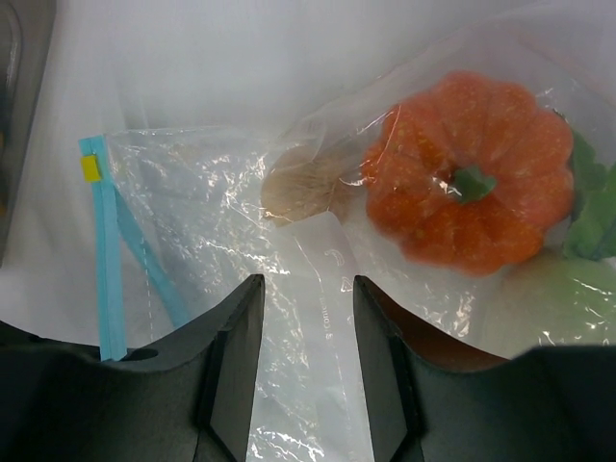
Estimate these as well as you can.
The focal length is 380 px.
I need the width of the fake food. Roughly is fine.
0.07m.
